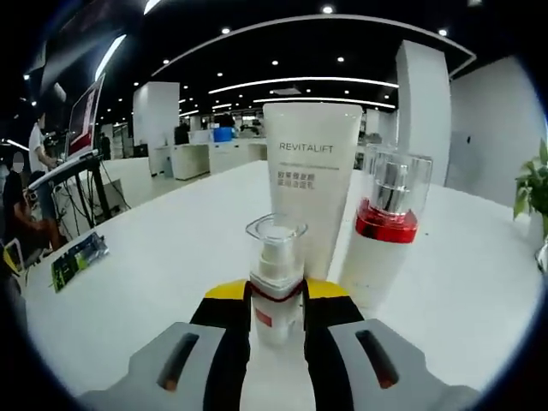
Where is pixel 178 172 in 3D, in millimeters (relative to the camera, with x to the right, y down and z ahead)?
(-1978, -606, 3292)

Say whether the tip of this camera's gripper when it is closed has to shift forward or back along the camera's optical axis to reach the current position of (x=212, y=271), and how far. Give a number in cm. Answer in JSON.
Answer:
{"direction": "forward", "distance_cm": 9.6}

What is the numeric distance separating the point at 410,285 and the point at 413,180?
0.199 metres

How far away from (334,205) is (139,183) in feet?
6.935

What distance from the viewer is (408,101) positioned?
67.62 inches

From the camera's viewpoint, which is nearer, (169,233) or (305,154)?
(305,154)

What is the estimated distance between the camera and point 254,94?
5006mm

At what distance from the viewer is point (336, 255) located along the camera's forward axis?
10.09 inches

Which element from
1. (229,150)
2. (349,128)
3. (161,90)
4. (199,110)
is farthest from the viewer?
(199,110)

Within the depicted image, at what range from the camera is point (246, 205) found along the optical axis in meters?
0.432

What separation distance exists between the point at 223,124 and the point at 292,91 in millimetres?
2570

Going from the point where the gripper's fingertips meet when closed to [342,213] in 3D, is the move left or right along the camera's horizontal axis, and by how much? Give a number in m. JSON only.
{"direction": "right", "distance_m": 0.029}

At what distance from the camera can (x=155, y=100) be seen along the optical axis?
10.501 ft

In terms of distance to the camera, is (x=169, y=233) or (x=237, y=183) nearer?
(x=169, y=233)

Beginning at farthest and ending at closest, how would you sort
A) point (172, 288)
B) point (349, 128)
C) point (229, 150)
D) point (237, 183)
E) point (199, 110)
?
point (199, 110) > point (229, 150) > point (237, 183) > point (172, 288) > point (349, 128)

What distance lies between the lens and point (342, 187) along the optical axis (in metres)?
0.095

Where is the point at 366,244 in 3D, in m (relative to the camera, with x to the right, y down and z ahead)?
(0.049, 0.023, 0.087)

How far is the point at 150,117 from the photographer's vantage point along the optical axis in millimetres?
3248

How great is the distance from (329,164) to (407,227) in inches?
2.15

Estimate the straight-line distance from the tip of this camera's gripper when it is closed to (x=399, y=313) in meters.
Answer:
0.151

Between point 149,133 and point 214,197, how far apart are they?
4376 mm

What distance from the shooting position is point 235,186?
0.581 meters

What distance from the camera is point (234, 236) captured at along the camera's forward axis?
0.305 m

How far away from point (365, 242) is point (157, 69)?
4936mm

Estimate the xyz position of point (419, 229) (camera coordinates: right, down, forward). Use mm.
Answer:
(322, 62, 306)

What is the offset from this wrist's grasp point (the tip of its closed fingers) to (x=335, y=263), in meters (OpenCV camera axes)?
(0.074, 0.033, 0.113)
